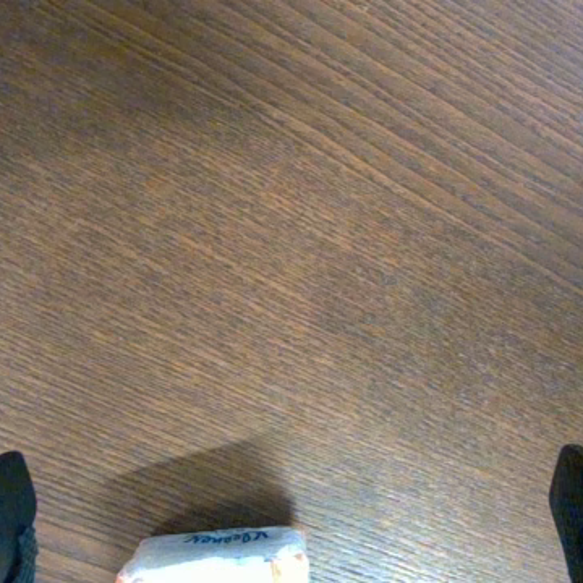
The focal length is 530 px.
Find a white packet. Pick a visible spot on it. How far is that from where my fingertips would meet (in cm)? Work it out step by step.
Where the fingertips would meet: pixel (290, 478), depth ≈ 9.5 cm
White packet: pixel (238, 556), depth ≈ 14.9 cm
Ahead = object depth − fingertip depth = 14.9 − 9.5 = 5.4 cm
Right of the fingertips ≈ -1.5 cm
Down from the fingertips ≈ 4.1 cm
Straight-line distance = √(ahead² + right² + down²) = √(5.4² + (-1.5)² + 4.1²) = 6.9 cm
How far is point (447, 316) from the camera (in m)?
0.177
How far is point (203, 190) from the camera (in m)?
0.166
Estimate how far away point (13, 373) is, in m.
0.160
